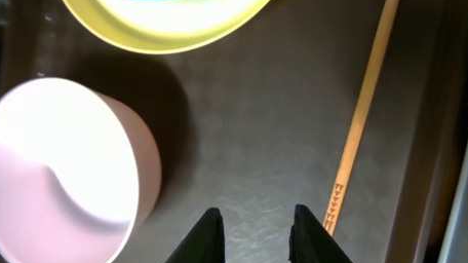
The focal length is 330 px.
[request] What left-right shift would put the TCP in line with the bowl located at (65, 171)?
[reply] 13.7 centimeters to the left
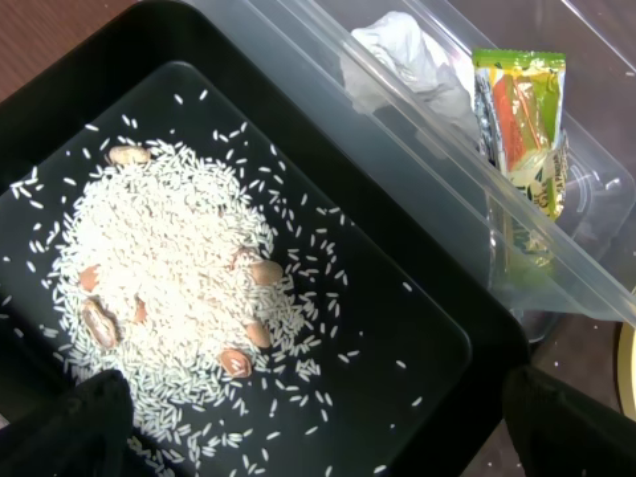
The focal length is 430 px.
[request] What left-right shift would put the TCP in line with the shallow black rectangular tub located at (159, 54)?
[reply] 8.6 centimeters to the left
